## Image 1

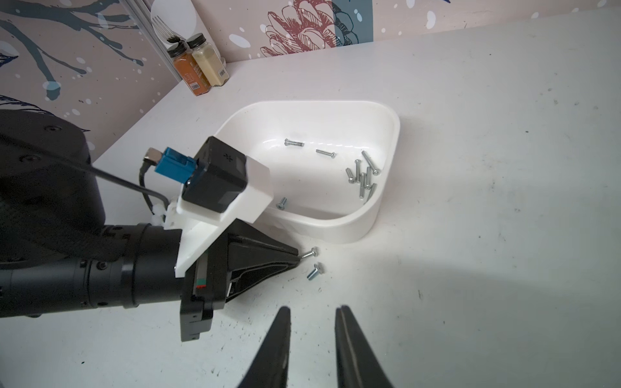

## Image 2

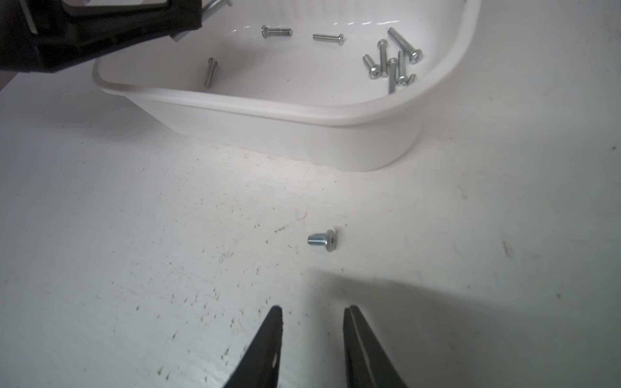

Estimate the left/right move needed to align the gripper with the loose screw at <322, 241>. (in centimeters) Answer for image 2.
0.7cm right
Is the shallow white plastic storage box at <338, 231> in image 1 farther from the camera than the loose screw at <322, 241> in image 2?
yep
